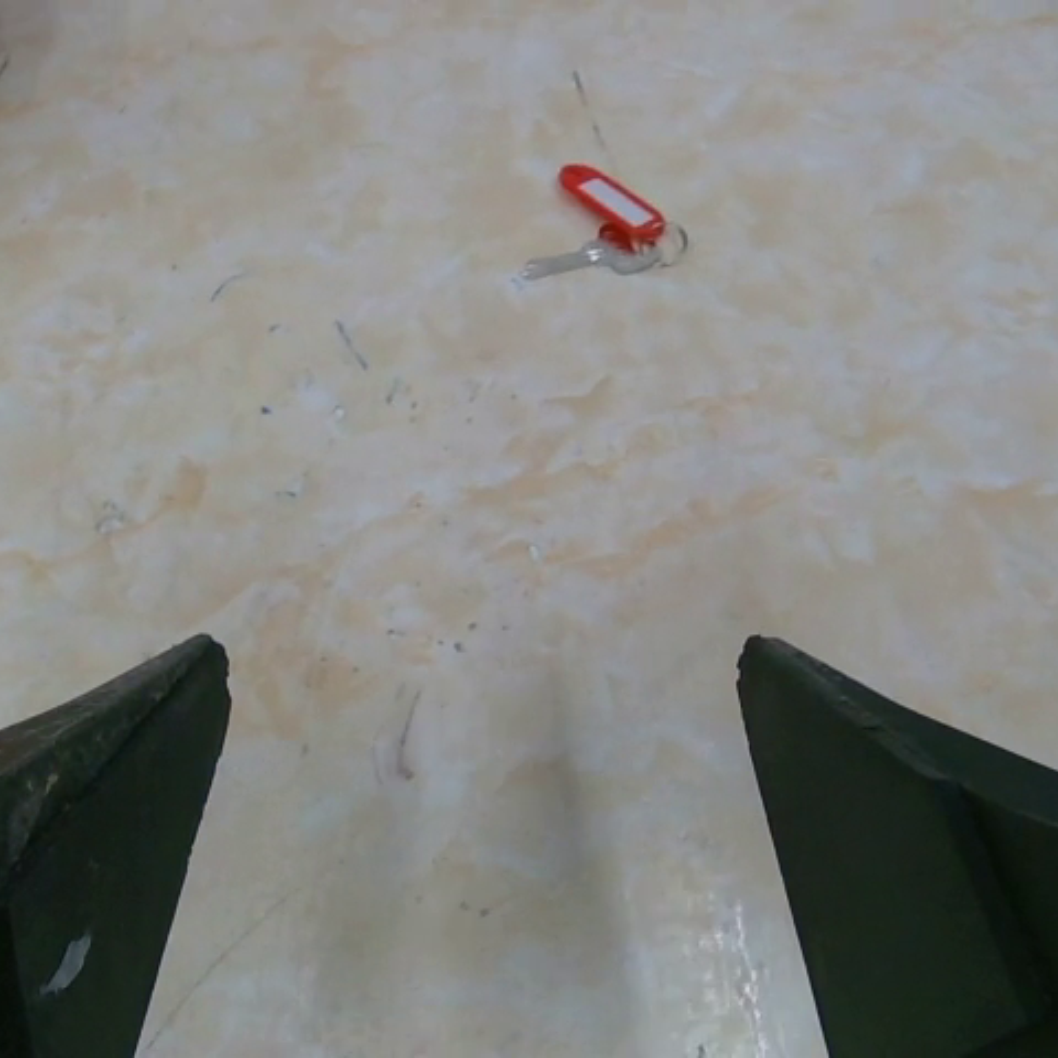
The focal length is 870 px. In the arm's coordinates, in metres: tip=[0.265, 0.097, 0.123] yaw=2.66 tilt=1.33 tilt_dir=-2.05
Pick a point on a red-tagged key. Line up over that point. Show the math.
Red-tagged key: pixel (635, 221)
Spot straight below the gripper: (496, 779)
Gap right in the image ≈ 0.053 m
Gap up in the image ≈ 0.206 m
Image right, in the arm's axes = (cos(yaw), sin(yaw)) = (cos(2.66), sin(2.66)) = (-0.886, 0.463)
Image up, in the arm's axes = (-sin(yaw), cos(yaw)) = (-0.463, -0.886)
Move = gap right × image right + gap up × image up = 0.053 × (-0.886, 0.463) + 0.206 × (-0.463, -0.886) = (-0.142, -0.158) m
New position = tip + move = (0.265, 0.097) + (-0.142, -0.158) = (0.123, -0.061) m
Distance to move = √((-0.142)² + (-0.158)²) = 0.212 m
Lined up before moving (within 0.02 m)? 0.212 ≥ 0.02, so no
